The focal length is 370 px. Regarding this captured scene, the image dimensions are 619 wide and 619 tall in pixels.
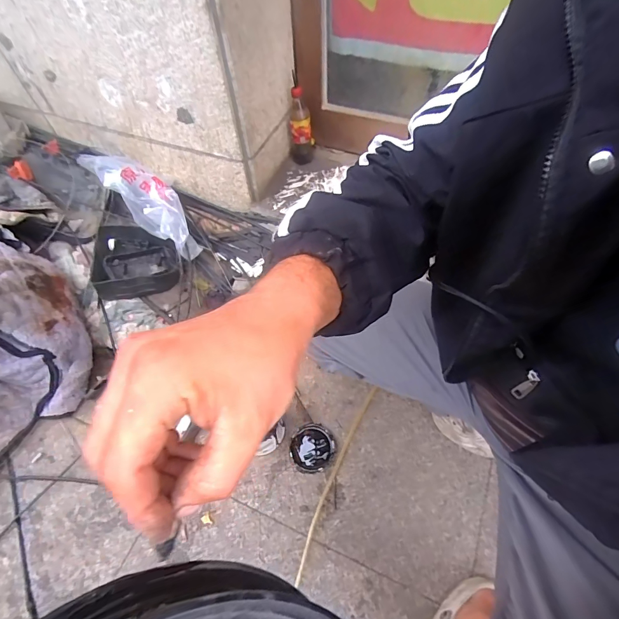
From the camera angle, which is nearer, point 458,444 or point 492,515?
point 492,515

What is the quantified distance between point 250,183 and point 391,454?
0.78 metres

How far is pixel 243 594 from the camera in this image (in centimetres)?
17.0

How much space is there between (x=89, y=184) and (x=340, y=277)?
1.15 m

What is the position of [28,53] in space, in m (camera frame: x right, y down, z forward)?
(-0.727, -0.663, 0.958)

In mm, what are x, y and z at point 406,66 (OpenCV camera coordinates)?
(250, -626, 952)

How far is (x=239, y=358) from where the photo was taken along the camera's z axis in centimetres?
18.6

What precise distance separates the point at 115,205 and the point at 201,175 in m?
0.28

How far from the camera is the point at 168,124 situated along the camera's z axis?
97.1cm

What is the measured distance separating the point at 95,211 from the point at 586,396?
1.20m

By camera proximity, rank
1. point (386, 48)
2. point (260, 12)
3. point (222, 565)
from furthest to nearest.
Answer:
point (386, 48)
point (260, 12)
point (222, 565)

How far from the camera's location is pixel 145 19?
2.479 ft

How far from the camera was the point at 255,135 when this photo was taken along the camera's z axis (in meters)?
0.96

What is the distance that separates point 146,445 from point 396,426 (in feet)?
2.38

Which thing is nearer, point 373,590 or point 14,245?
point 373,590

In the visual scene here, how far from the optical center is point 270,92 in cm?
97.3

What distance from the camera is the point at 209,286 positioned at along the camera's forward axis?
3.280 ft

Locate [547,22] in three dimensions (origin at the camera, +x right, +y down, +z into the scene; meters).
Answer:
(0.135, -0.162, 0.209)

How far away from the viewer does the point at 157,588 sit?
0.610 feet

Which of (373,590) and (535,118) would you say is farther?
(373,590)

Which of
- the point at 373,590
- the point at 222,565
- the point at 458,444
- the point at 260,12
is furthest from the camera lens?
the point at 260,12

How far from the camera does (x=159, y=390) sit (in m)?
0.16

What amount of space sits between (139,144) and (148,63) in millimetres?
272
